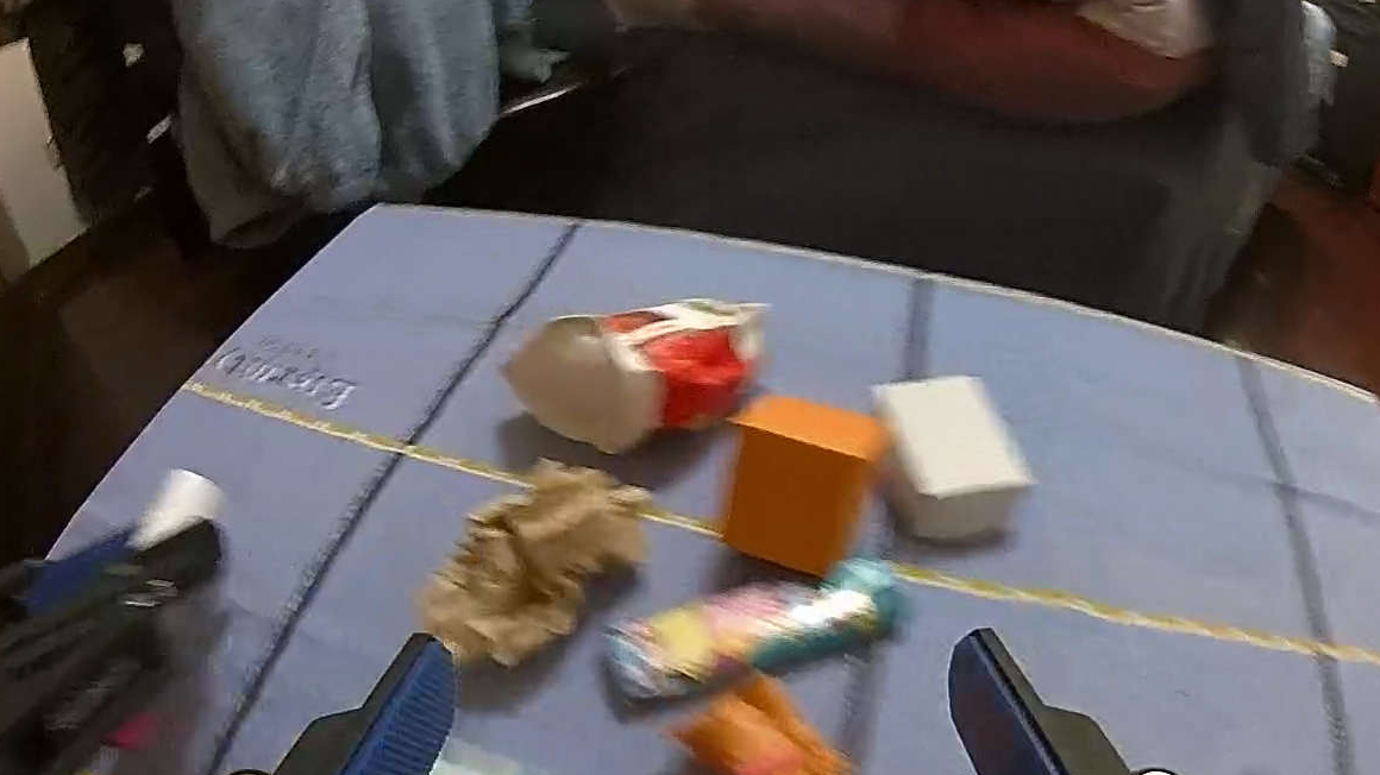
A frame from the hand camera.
Does the photo show a torn red-and-white carton? (yes/no) Yes.
Give a pixel on the blue tablecloth, and its distance along the optical axis in inches. (x=1127, y=461), 9.2 inches
Where in the image do you see a colourful packet, and how far from the camera (in inches)? (x=758, y=640), 7.1 inches
Point to a white box, then give the depth in inches. (x=954, y=455), 8.3 inches
